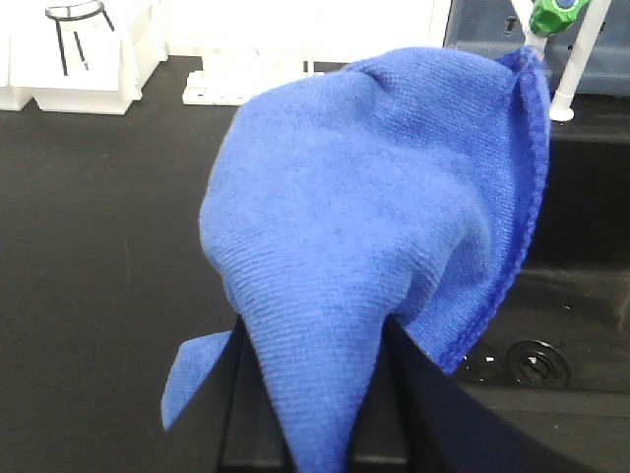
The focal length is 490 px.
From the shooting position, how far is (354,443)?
81 millimetres

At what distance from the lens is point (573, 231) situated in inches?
31.04

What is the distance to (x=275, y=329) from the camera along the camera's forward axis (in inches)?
3.68

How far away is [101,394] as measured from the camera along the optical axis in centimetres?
40.0

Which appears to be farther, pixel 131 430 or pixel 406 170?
pixel 131 430

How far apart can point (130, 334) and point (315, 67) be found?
1.848 feet

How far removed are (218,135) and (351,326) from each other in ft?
2.041

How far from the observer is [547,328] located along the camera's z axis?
2.537 ft

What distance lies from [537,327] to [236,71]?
2.014ft

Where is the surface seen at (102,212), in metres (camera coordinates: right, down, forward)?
(-0.244, -0.009, 0.564)

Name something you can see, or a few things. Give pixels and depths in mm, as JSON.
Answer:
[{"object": "green knob", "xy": [557, 15], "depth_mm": 443}, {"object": "blue cloth", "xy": [374, 207], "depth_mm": 111}, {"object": "drain", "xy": [537, 363], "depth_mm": 732}]

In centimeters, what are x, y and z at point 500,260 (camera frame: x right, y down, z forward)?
(5.4, 1.2, 14.2)

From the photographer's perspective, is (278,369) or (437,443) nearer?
(437,443)

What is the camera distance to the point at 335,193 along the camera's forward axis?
4.35 inches

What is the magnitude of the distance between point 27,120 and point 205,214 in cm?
72.5

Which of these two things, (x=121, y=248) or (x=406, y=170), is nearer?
(x=406, y=170)

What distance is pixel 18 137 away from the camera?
676 mm

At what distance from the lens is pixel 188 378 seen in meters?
0.146
